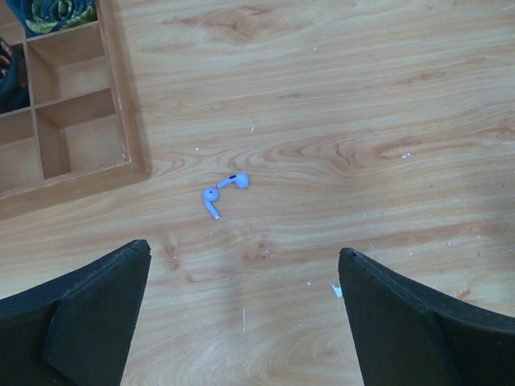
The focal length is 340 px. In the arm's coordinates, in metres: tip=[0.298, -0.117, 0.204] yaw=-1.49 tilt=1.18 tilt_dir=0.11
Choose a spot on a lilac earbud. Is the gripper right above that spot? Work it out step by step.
Lilac earbud: at (209, 194)
Going straight down, the gripper lands at: (255, 289)
Error right in the image ≈ -0.048 m
Error up in the image ≈ 0.093 m
Image right, in the arm's axes = (cos(yaw), sin(yaw)) = (cos(-1.49), sin(-1.49)) = (0.081, -0.997)
Image up, in the arm's axes = (-sin(yaw), cos(yaw)) = (0.997, 0.081)
Move = error right · image right + error up · image up = -0.048 · (0.081, -0.997) + 0.093 · (0.997, 0.081) = (0.089, 0.055) m
Goal = tip + move = (0.298, -0.117) + (0.089, 0.055) = (0.387, -0.062) m
Distance to move = √(0.089² + 0.055²) = 0.105 m
Lined up (within 0.02 m)? 0.105 ≥ 0.02, so no
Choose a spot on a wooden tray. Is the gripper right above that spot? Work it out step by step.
Wooden tray: at (67, 147)
Going straight down, the gripper lands at: (255, 289)
Error right in the image ≈ -0.213 m
Error up in the image ≈ 0.149 m
Image right, in the arm's axes = (cos(yaw), sin(yaw)) = (cos(-1.49), sin(-1.49)) = (0.081, -0.997)
Image up, in the arm's axes = (-sin(yaw), cos(yaw)) = (0.997, 0.081)
Move = error right · image right + error up · image up = -0.213 · (0.081, -0.997) + 0.149 · (0.997, 0.081) = (0.131, 0.224) m
Goal = tip + move = (0.298, -0.117) + (0.131, 0.224) = (0.429, 0.107) m
Distance to move = √(0.131² + 0.224²) = 0.259 m
Lined up (within 0.02 m)? 0.259 ≥ 0.02, so no
